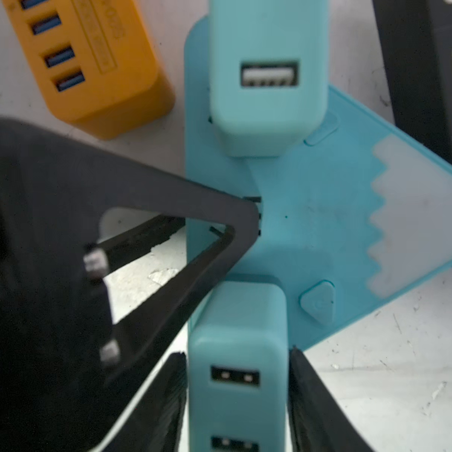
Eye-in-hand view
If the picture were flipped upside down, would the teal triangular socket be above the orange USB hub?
yes

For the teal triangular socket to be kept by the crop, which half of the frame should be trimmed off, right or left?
left

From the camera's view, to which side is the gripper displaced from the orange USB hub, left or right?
right

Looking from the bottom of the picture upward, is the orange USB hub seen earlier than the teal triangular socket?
no

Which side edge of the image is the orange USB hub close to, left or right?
left

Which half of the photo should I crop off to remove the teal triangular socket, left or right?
right

